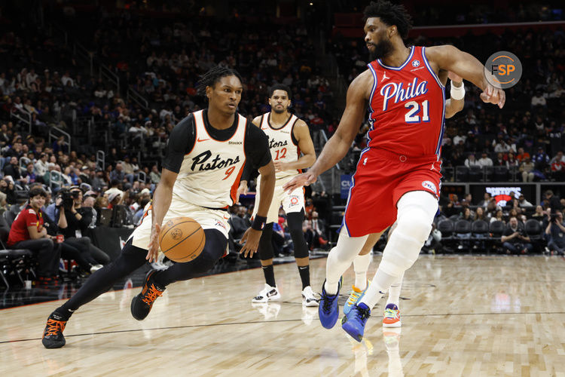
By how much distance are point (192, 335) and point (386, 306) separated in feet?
4.86

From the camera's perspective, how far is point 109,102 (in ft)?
69.2

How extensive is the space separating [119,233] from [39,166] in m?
4.24

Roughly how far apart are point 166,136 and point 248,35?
10.3 m

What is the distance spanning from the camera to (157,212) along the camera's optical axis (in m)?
3.93

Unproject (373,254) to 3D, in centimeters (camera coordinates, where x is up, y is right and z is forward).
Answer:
(-169, 233, 1617)

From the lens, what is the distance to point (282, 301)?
652 centimetres

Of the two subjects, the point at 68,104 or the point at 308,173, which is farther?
the point at 68,104

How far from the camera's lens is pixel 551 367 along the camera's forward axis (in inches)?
134

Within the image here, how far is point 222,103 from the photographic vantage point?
4227mm

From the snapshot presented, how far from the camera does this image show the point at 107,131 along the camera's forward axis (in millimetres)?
18828

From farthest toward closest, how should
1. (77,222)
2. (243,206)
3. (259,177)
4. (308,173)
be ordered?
1. (243,206)
2. (77,222)
3. (259,177)
4. (308,173)

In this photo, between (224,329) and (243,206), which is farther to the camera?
(243,206)

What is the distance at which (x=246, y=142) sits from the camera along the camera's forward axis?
432 centimetres

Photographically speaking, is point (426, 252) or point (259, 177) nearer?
point (259, 177)

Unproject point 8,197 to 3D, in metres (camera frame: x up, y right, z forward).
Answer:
(-0.15, -4.70, 10.84)

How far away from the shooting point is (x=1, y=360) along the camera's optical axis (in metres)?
3.64

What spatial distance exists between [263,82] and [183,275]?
21797 millimetres

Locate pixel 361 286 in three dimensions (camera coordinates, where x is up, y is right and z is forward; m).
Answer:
(-0.84, 0.68, 5.37)

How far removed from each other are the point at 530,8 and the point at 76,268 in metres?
26.1

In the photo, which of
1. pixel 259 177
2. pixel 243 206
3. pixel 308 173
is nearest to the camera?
pixel 308 173

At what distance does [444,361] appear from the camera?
11.8 ft

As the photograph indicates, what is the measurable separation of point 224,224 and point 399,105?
4.84 feet
